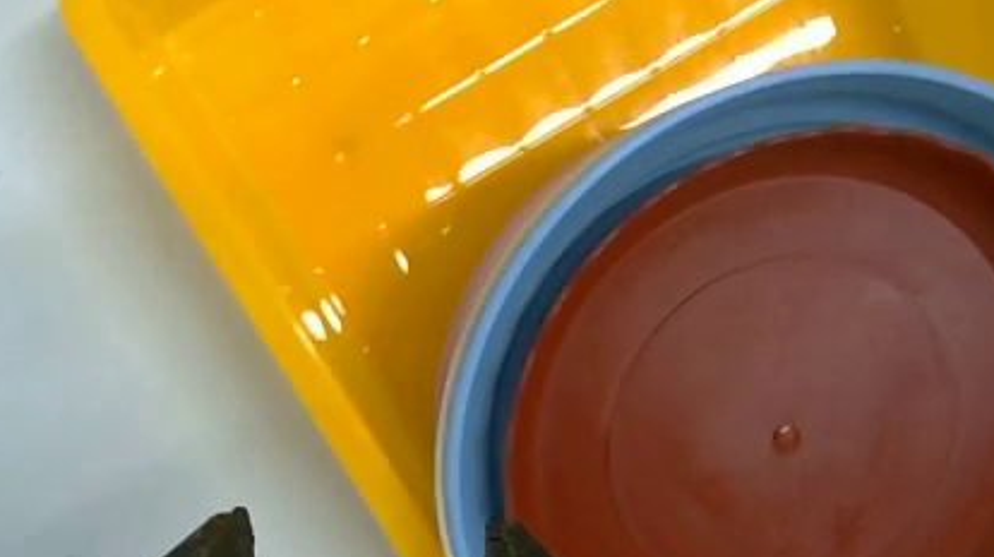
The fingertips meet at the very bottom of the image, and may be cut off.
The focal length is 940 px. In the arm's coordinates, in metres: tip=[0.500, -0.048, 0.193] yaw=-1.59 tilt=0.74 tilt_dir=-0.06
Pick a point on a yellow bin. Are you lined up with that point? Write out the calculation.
Yellow bin: pixel (351, 46)
Spot straight below the gripper: (374, 433)
Error right in the picture ≈ -0.005 m
Error up in the picture ≈ 0.117 m
Picture right, in the arm's axes = (cos(yaw), sin(yaw)) = (cos(-1.59), sin(-1.59)) = (-0.019, -1.000)
Picture up, in the arm's axes = (-sin(yaw), cos(yaw)) = (1.000, -0.019)
Move = error right · picture right + error up · picture up = -0.005 · (-0.019, -1.000) + 0.117 · (1.000, -0.019) = (0.117, 0.003) m
Goal = tip + move = (0.500, -0.048) + (0.117, 0.003) = (0.617, -0.045) m
Distance to move = √(0.117² + 0.003²) = 0.117 m
Lined up (within 0.02 m)? 0.117 ≥ 0.02, so no
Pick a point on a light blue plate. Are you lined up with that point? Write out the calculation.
Light blue plate: pixel (879, 94)
Spot straight below the gripper: (374, 433)
Error right in the picture ≈ 0.126 m
Error up in the picture ≈ 0.086 m
Picture right, in the arm's axes = (cos(yaw), sin(yaw)) = (cos(-1.59), sin(-1.59)) = (-0.019, -1.000)
Picture up, in the arm's axes = (-sin(yaw), cos(yaw)) = (1.000, -0.019)
Move = error right · picture right + error up · picture up = 0.126 · (-0.019, -1.000) + 0.086 · (1.000, -0.019) = (0.084, -0.128) m
Goal = tip + move = (0.500, -0.048) + (0.084, -0.128) = (0.584, -0.176) m
Distance to move = √(0.084² + (-0.128)²) = 0.153 m
Lined up (within 0.02 m)? 0.153 ≥ 0.02, so no
